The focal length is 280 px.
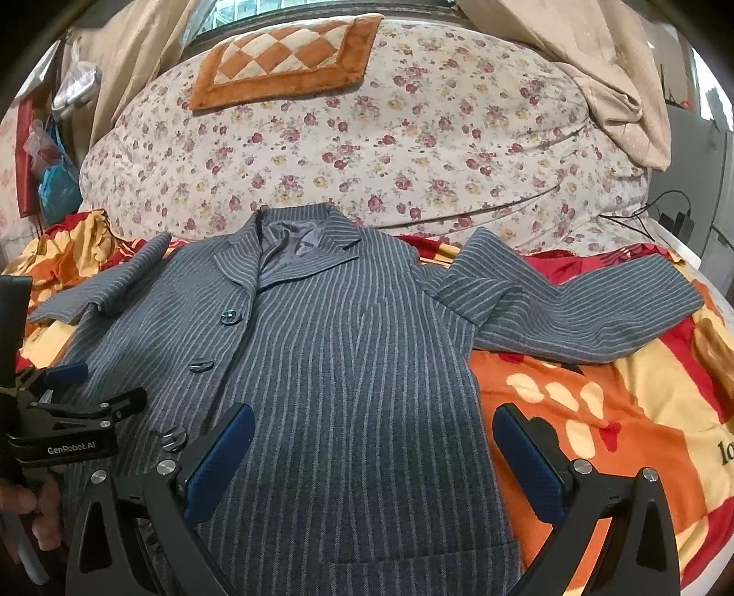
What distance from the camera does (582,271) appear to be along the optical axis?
0.314 meters

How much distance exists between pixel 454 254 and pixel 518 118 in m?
0.349

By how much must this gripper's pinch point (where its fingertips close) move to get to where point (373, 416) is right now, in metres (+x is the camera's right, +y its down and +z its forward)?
(0.001, 0.022, 0.043)

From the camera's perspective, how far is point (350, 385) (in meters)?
0.191

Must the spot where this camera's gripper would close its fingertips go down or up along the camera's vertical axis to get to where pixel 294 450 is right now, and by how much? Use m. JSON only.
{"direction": "down", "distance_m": 0.039}

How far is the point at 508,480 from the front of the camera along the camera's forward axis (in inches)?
5.42

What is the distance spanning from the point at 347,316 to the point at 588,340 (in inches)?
10.06

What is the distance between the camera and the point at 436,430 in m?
0.158

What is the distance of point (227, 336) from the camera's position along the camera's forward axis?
8.77 inches

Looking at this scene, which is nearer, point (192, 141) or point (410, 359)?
point (410, 359)

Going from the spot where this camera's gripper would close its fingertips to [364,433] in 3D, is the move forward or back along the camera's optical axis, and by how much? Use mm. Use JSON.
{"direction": "forward", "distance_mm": 34}

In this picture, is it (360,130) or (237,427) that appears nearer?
(237,427)

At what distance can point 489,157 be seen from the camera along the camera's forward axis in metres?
0.431

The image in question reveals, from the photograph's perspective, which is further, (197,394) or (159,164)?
(159,164)

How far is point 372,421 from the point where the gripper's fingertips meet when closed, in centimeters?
4.7

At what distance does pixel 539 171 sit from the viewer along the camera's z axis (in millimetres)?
412

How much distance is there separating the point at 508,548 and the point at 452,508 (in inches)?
1.57

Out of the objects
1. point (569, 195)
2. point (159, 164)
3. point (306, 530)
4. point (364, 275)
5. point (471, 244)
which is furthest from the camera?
point (159, 164)

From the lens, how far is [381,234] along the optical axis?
1.288 ft

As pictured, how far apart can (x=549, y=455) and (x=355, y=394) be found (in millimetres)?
136

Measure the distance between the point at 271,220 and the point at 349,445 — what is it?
406 millimetres

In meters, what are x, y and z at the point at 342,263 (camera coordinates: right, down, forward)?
(-0.035, -0.080, 0.367)

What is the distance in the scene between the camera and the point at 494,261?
276 millimetres

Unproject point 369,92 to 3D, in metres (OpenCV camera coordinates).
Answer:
(-0.001, -0.436, 0.400)

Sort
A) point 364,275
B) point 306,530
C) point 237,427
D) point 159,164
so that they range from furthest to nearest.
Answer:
point 159,164, point 364,275, point 306,530, point 237,427

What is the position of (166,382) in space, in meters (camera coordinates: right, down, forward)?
(-0.158, 0.045, 0.174)

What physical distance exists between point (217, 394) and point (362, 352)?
11.3 cm
